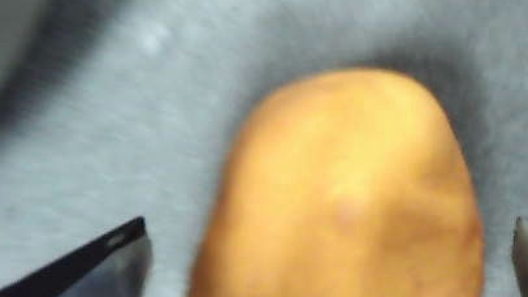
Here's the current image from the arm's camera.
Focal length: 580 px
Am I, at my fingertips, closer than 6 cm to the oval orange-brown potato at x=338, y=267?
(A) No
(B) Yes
B
